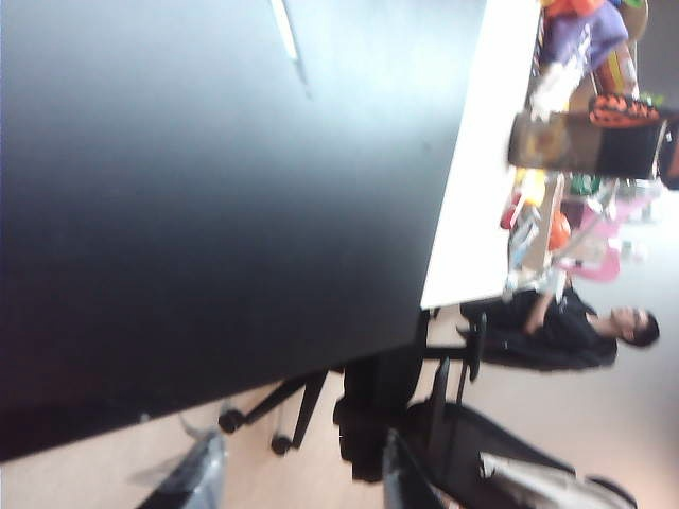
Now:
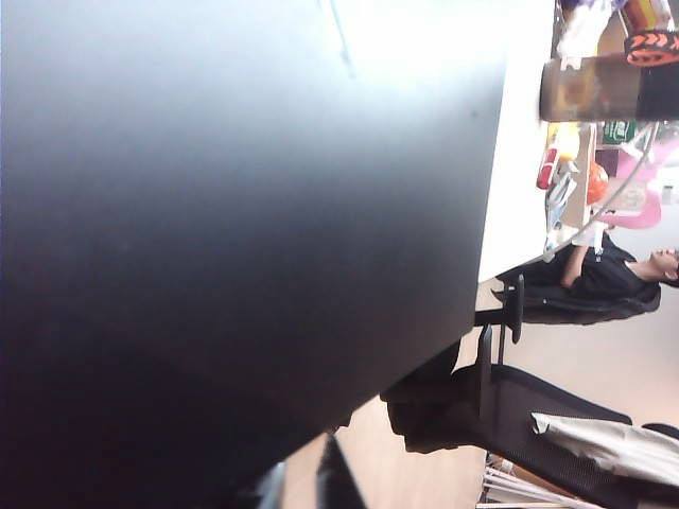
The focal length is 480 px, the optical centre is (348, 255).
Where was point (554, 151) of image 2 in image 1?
[519, 194]
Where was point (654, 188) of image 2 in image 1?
[614, 244]
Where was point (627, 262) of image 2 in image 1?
[588, 316]
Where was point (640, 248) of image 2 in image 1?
[600, 303]
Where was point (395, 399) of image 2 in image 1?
[347, 424]
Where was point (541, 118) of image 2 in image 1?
[509, 162]
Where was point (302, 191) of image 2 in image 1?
[252, 181]
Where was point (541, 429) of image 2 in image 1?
[487, 472]
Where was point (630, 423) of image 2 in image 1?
[574, 474]
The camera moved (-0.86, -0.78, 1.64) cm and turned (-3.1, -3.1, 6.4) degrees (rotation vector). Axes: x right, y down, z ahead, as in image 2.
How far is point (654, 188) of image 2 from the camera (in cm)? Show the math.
In image 1: (614, 244)
Lens distortion: small
Without the rotation = (614, 244) rotated by (3.1, 3.1, -6.4) degrees = (646, 185)
Shift in x = 646 - 654 = -8 px, too small to triangulate
Depth ≈ 114.2 cm
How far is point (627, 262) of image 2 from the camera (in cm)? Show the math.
In image 1: (588, 316)
Lens distortion: small
Without the rotation = (588, 316) rotated by (3.1, 3.1, -6.4) degrees = (624, 262)
Shift in x = 624 - 627 = -3 px, too small to triangulate
Depth ≈ 296.9 cm
